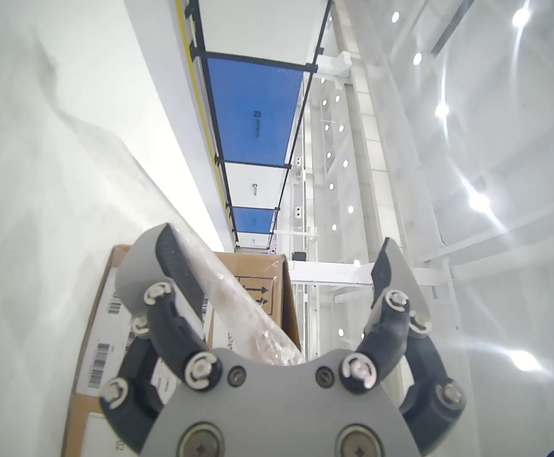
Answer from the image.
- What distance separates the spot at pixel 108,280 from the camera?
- That's 7 in.
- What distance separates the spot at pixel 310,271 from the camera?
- That's 256 in.
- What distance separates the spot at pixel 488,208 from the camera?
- That's 157 in.
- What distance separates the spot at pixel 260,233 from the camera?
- That's 218 in.
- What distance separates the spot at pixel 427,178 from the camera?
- That's 213 in.
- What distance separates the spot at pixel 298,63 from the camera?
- That's 73 in.
